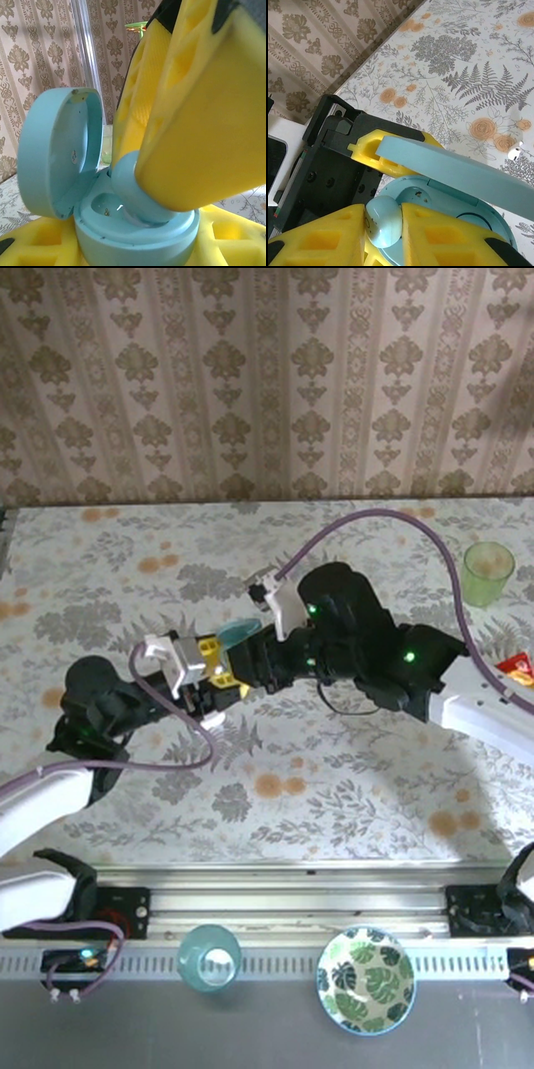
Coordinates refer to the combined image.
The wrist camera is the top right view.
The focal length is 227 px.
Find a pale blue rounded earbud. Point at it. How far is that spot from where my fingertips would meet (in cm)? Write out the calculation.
Where the fingertips would meet: pixel (383, 214), depth ≈ 9.3 cm
Pale blue rounded earbud: pixel (383, 223), depth ≈ 8.1 cm
Forward = object depth − fingertip depth = 8.1 − 9.3 = -1.2 cm
Right of the fingertips ≈ 0.0 cm
Down from the fingertips ≈ -0.2 cm
Distance = √(forward² + right² + down²) = √((-1.2)² + 0.0² + (-0.2)²) = 1.2 cm
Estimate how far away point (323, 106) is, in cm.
14.1
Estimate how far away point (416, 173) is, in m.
0.108
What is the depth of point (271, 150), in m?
0.097
